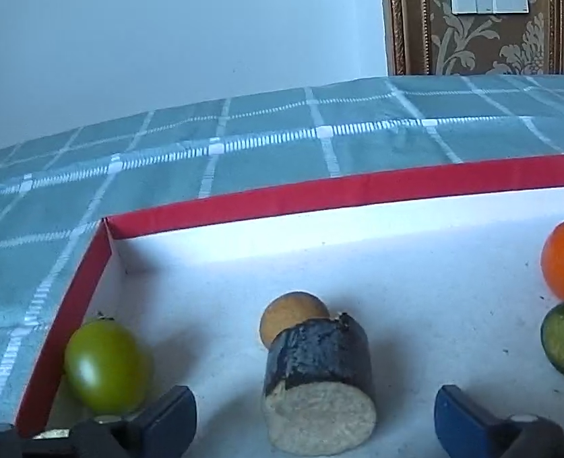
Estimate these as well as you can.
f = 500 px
From the lens, the point at x=354, y=238 is about 25.1 cm away.
The camera depth at the point at x=267, y=277 is 23.5 cm.
The range offset of the point at x=489, y=16 beyond the point at x=4, y=6 is 15.6 cm.
In terms of distance to the camera, between the point at x=423, y=254 and the point at x=19, y=108 the larger belongs to the point at x=19, y=108.
From where the picture was taken, the point at x=119, y=113 is about 74.1 cm away.
The vector from the point at x=19, y=108 to the point at x=267, y=277 has a length of 63.8 cm.
The estimated distance from the point at x=4, y=6 to the point at x=354, y=238 is 67.1 cm.
